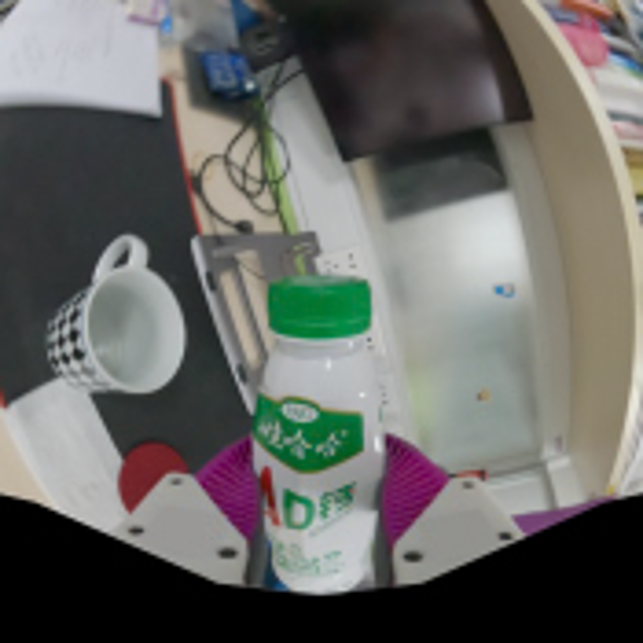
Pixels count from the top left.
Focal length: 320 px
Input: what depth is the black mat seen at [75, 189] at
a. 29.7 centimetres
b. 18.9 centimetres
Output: a
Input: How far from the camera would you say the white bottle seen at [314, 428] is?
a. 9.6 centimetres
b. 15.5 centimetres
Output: a
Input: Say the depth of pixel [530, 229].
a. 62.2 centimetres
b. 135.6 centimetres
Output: a
